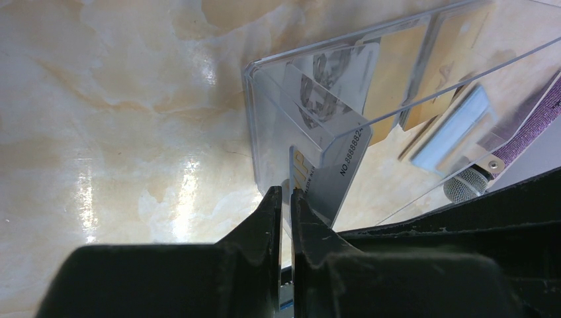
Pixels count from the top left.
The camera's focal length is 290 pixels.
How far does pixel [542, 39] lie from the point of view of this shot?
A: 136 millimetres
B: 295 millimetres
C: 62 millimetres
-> B
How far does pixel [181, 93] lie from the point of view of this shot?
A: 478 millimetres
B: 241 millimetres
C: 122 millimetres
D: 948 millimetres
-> C
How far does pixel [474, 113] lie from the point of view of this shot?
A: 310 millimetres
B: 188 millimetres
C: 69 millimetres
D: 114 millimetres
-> A
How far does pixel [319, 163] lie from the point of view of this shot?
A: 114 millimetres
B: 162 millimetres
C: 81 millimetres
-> A
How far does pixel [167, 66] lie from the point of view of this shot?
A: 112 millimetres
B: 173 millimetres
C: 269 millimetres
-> A
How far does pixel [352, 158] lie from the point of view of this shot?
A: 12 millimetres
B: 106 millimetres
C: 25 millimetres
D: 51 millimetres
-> B
